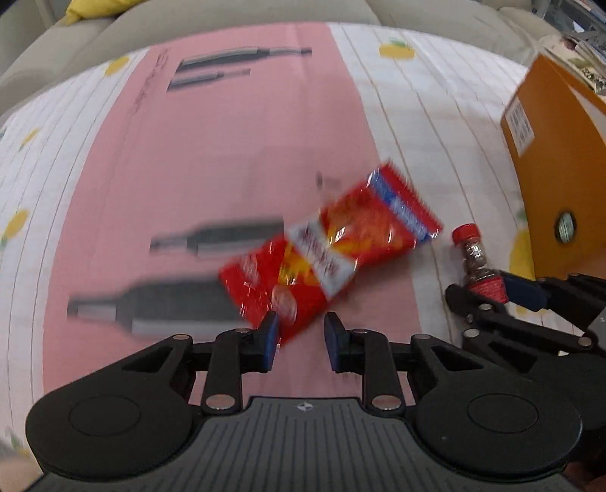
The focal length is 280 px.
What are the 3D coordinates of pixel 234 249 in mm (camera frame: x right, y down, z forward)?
(-47, -2, 187)

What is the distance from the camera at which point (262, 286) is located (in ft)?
0.544

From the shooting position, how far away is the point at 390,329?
16.8 cm

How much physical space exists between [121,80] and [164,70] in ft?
0.253

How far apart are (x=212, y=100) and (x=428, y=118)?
22.3 cm

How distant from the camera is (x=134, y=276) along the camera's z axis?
178mm

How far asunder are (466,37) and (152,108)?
23.03 inches

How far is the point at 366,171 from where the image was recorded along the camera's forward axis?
214mm

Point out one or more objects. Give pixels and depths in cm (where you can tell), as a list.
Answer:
- red snack packet [330, 250]: 16.7 cm
- orange box [561, 151]

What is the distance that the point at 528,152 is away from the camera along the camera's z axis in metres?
0.198

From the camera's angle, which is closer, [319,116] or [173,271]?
[173,271]

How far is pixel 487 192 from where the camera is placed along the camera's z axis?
212 millimetres

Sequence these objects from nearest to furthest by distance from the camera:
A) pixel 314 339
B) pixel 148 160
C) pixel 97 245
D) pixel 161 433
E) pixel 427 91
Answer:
pixel 161 433, pixel 314 339, pixel 97 245, pixel 148 160, pixel 427 91

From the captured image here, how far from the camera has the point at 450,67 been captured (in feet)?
0.988

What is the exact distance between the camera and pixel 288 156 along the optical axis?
219mm

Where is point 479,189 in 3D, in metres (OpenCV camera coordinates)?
(0.156, -0.057, 0.213)

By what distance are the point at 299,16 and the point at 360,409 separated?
0.535 m

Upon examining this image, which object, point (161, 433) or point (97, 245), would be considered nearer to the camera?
point (161, 433)
